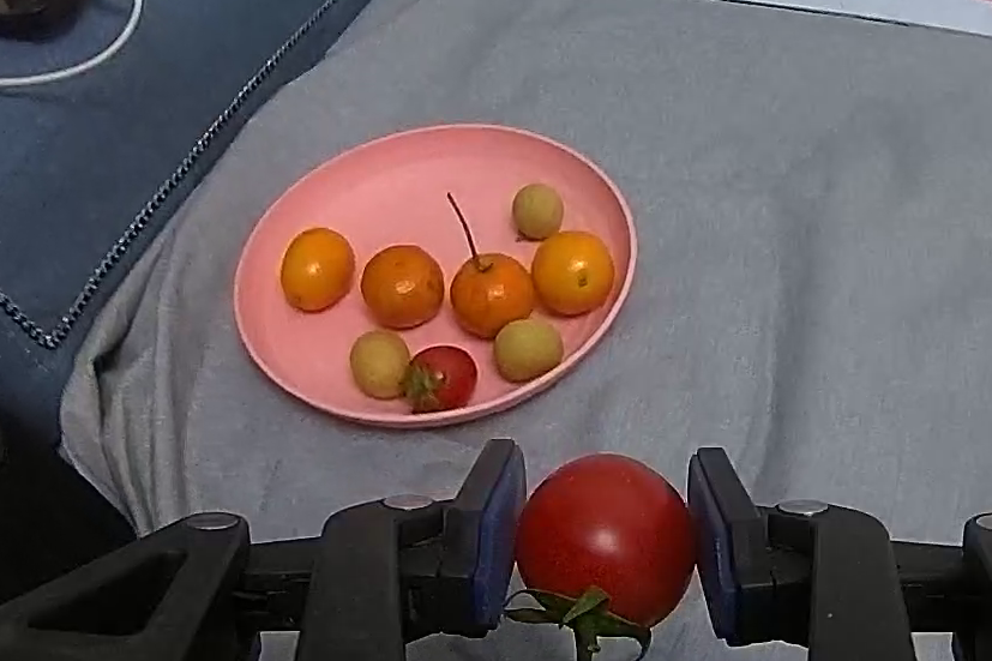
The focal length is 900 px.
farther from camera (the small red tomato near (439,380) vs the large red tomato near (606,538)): The small red tomato
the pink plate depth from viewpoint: 0.487 m
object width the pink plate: 0.200 m
